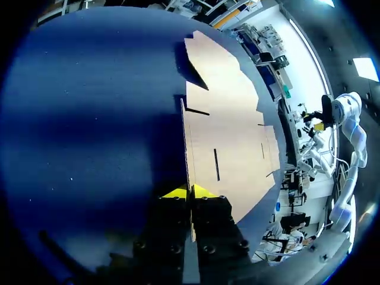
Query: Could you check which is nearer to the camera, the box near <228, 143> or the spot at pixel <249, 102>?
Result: The box near <228, 143>.
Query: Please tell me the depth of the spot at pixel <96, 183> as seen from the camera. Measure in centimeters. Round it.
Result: 8 centimeters.
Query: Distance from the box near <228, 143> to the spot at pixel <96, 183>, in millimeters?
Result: 170 millimeters.
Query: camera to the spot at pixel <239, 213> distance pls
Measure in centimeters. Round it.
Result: 18 centimeters.
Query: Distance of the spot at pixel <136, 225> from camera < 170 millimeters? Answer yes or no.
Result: Yes.
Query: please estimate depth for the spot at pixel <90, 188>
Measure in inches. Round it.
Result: 3 inches.
